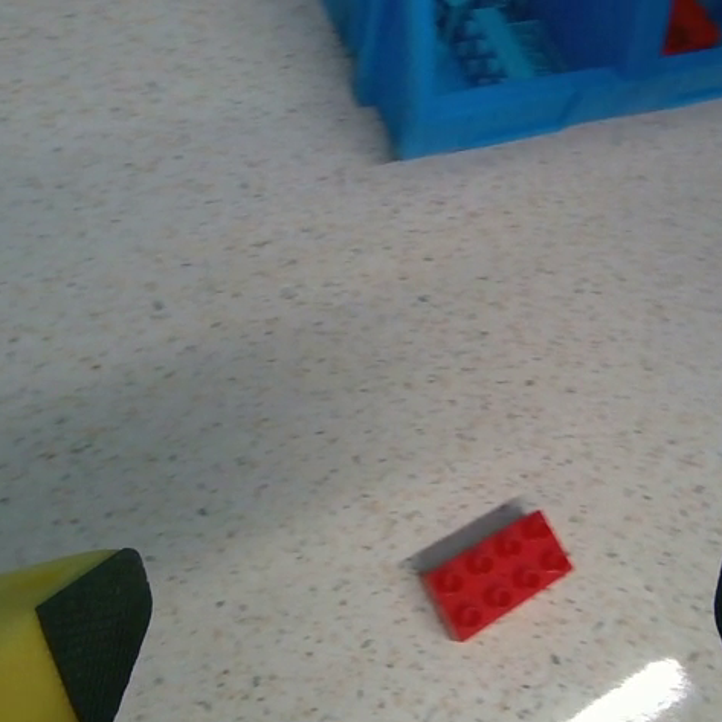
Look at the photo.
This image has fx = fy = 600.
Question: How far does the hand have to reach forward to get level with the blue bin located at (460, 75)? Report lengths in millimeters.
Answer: 372

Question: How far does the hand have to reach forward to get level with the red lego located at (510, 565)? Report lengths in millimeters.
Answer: 130

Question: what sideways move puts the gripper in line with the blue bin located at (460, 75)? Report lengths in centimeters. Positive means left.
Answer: -1.6

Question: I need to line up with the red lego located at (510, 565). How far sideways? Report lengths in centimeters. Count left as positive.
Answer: -3.5

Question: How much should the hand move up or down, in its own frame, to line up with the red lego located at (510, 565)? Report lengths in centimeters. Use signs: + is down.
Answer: 12.9

